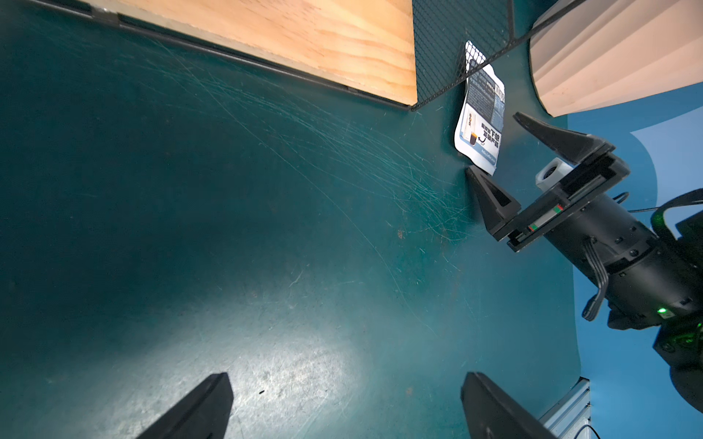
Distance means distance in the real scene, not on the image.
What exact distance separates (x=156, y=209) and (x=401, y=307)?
198mm

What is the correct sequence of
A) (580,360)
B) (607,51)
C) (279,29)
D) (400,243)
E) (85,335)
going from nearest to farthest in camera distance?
(85,335) → (279,29) → (400,243) → (607,51) → (580,360)

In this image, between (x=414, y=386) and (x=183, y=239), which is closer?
(x=183, y=239)

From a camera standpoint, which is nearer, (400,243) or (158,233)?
(158,233)

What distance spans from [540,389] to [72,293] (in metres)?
0.547

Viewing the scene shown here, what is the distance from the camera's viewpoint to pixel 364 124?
0.211 meters

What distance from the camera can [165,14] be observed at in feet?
0.417

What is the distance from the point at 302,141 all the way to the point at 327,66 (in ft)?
0.174

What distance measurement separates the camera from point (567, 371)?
442 mm

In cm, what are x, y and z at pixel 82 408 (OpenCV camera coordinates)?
(-13.0, 8.1, 11.9)

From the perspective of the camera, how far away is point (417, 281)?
0.796 ft

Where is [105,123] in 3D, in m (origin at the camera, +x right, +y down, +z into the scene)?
(-0.124, -0.052, 0.126)

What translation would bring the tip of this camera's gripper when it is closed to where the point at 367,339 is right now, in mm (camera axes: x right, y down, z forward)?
(16, 37, 114)

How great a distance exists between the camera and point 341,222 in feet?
0.650

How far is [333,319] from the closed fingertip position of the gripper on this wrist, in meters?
0.100

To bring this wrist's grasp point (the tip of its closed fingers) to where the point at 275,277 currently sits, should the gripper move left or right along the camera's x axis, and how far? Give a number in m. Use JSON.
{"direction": "left", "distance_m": 0.050}

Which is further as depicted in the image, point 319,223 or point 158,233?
point 319,223

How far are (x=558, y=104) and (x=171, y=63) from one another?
1.619ft

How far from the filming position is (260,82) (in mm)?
167

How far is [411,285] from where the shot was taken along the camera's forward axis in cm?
23.8

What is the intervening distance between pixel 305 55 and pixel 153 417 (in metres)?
0.225

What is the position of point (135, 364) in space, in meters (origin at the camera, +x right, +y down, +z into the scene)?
(-0.113, 0.067, 0.130)

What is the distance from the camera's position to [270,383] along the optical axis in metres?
0.167

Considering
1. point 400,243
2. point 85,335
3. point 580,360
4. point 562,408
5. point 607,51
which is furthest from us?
point 580,360

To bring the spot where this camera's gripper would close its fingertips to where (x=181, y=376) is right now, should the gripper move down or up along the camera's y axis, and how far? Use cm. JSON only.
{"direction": "down", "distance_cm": 2.8}

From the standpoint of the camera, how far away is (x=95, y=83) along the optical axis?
12.4 centimetres

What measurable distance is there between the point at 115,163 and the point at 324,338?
16.3cm
